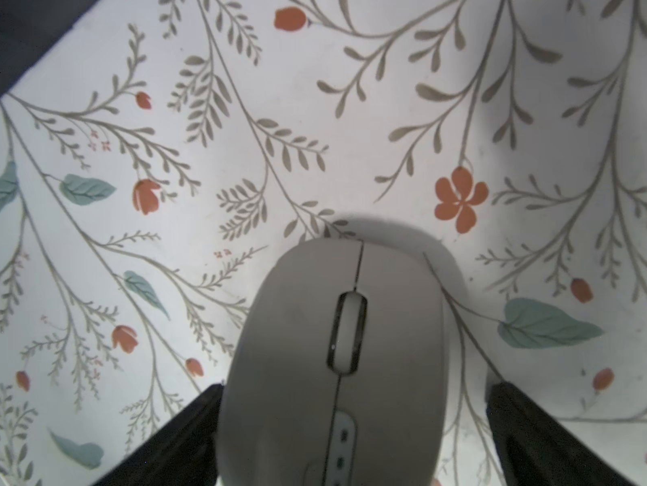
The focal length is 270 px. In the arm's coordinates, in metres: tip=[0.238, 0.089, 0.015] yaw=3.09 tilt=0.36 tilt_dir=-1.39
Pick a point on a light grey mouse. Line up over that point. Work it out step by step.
Light grey mouse: at (334, 397)
Going straight down, the gripper lands at: (357, 396)
Gap right in the image: about -0.004 m
Gap up in the image: about 0.017 m
Image right, in the arm's axes = (cos(yaw), sin(yaw)) = (cos(3.09), sin(3.09)) = (-0.999, 0.052)
Image up, in the arm's axes = (-sin(yaw), cos(yaw)) = (-0.052, -0.999)
Move = gap right * image right + gap up * image up = -0.004 * (-0.999, 0.052) + 0.017 * (-0.052, -0.999) = (0.003, -0.017) m
Target = tip + move = (0.238, 0.089) + (0.003, -0.017) = (0.241, 0.072) m
Distance to move = sqrt(0.003^2 + (-0.017)^2) = 0.017 m
Lined up before moving (within 0.02 m)? 0.017 < 0.02, so yes
